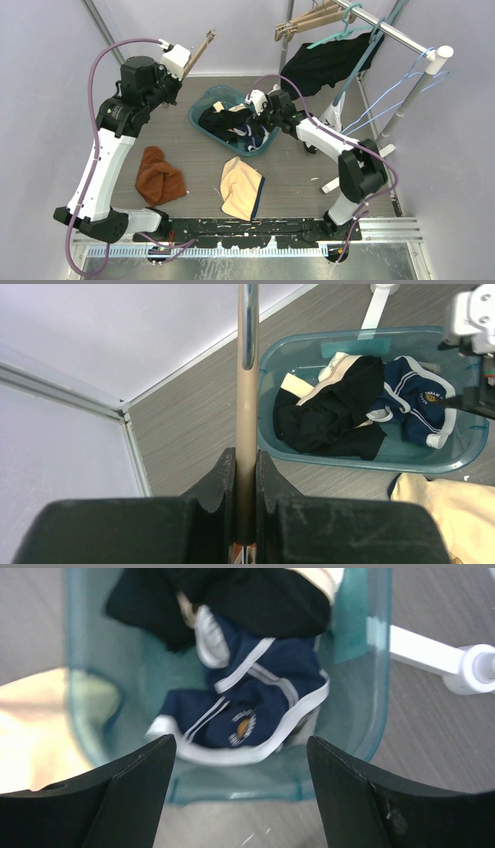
distance camera to the point at (x=241, y=667) ... 22.7 cm
distance camera to the teal basin at (x=373, y=684) ... 21.5 cm
distance camera to the point at (x=158, y=695) ... 26.2 cm
distance camera to the point at (x=406, y=633) ... 27.7 cm
distance camera to the point at (x=358, y=627) ... 23.1 cm
distance camera to the point at (x=112, y=797) ... 8.0 cm
true distance the point at (x=22, y=748) to the teal basin at (x=373, y=684) ... 30.0 cm
the point at (x=202, y=705) z distance from camera ... 24.5 cm
